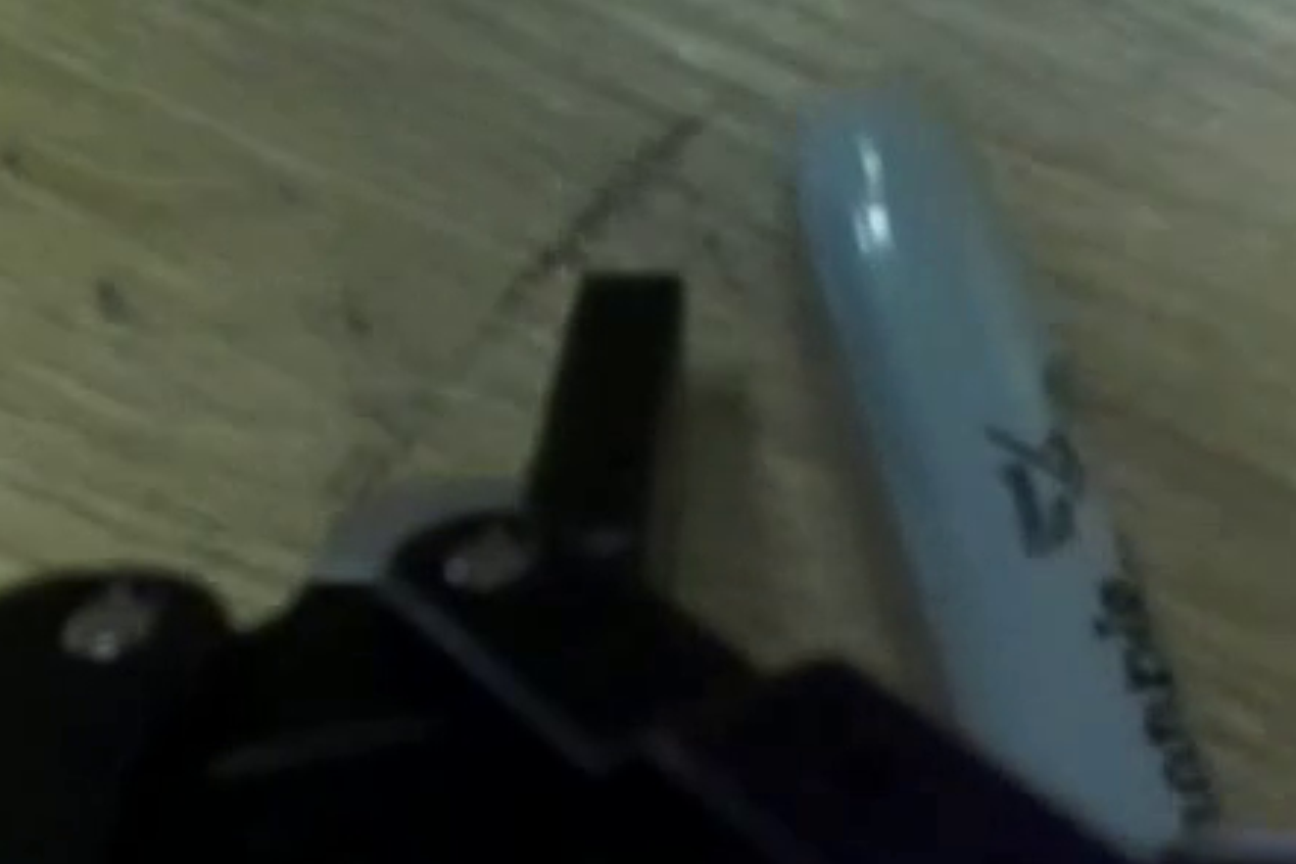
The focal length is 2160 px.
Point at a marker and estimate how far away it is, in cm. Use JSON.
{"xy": [991, 465], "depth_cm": 15.5}
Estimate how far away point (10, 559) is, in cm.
17.9
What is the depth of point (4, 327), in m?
0.181
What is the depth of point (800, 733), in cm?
9.3
